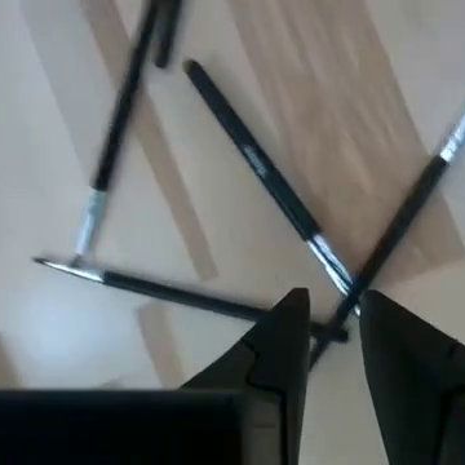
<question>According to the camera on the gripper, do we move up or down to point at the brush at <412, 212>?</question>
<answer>up</answer>
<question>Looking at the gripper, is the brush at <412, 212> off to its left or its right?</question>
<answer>right</answer>
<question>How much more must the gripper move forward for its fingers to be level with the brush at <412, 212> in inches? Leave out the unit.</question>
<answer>1.6</answer>
